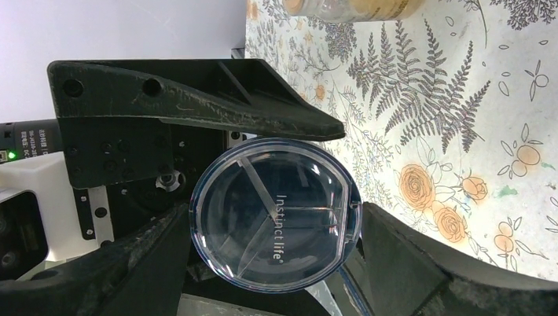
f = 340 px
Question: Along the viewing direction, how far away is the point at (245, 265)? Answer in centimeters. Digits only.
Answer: 15.0

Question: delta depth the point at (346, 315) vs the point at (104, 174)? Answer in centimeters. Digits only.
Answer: 27.0

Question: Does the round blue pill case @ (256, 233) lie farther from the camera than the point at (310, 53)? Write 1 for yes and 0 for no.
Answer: 0

